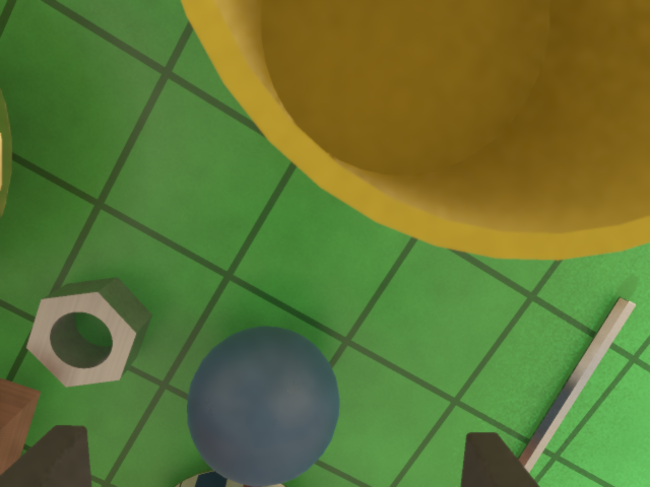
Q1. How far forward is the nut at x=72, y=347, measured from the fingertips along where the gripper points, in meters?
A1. 0.036 m

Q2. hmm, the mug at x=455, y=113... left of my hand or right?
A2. right

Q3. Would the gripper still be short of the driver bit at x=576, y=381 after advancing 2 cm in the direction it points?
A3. yep

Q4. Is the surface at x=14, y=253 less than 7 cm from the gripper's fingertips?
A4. nope

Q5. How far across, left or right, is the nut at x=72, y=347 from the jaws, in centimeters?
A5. left by 6.1 cm

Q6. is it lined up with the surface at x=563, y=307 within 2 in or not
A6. nope

